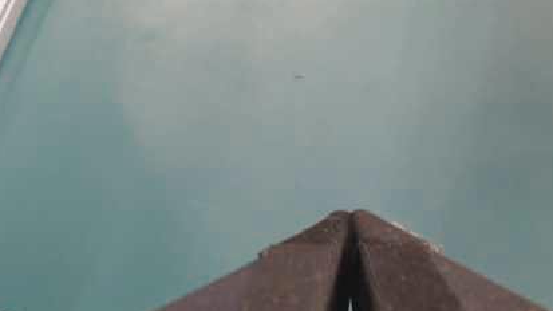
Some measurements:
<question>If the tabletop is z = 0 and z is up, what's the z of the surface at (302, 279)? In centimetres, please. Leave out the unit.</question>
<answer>18.2</answer>
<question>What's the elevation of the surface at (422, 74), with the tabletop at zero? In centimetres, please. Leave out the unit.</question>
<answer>0.0</answer>
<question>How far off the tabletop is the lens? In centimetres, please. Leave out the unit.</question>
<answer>26.2</answer>
